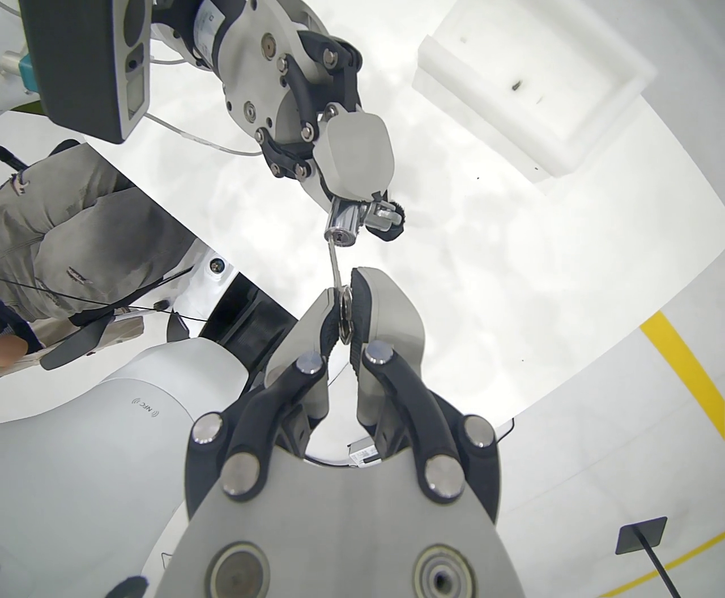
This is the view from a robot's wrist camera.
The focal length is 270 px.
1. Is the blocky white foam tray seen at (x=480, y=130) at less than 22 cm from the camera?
no
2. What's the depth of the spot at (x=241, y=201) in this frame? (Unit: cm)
46.7 cm
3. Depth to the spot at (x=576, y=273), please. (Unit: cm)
41.2 cm
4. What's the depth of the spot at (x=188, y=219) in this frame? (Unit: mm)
493 mm
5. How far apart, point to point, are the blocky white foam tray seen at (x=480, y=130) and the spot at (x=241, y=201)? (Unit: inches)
15.5 in
